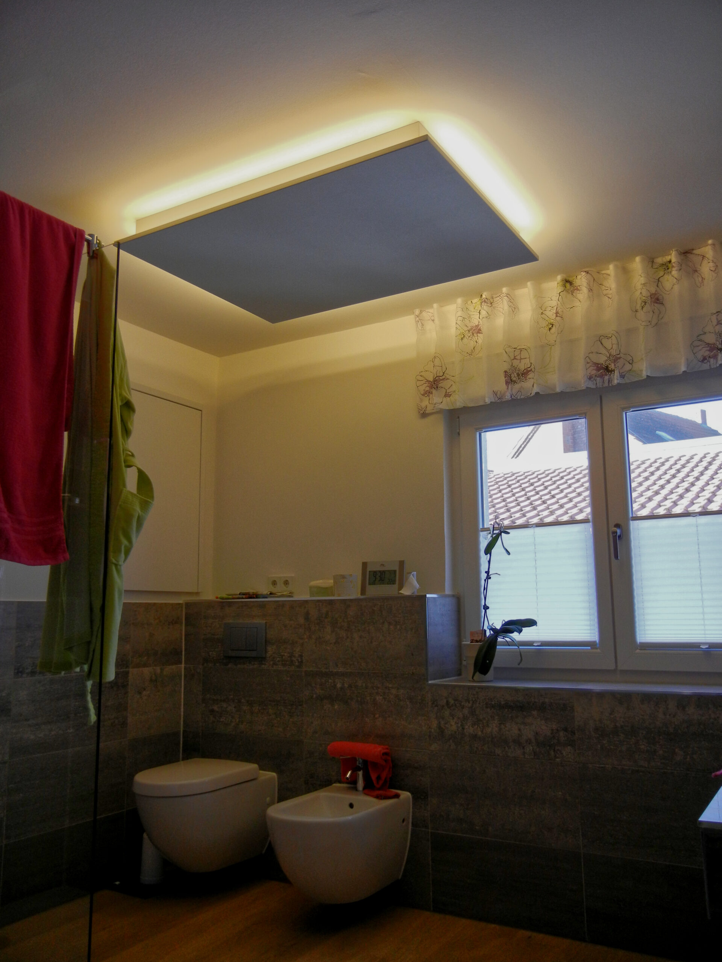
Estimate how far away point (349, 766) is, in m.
3.31
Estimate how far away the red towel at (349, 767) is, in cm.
336.4
